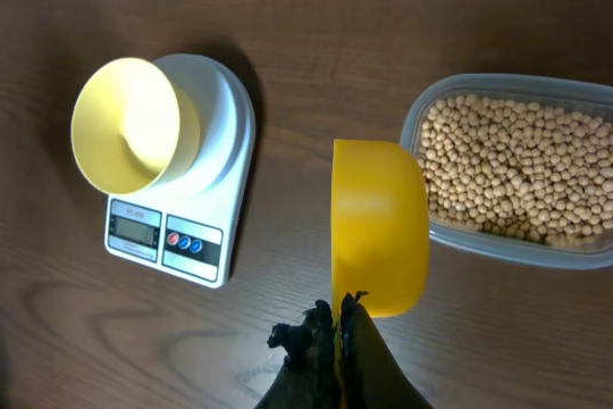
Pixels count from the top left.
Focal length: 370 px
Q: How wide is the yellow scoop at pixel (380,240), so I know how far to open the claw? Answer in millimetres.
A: about 30 millimeters
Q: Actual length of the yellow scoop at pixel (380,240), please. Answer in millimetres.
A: about 55 millimeters
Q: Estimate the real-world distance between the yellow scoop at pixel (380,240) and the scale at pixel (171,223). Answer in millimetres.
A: about 314 millimeters
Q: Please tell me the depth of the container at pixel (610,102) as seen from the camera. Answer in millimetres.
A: about 230 millimeters
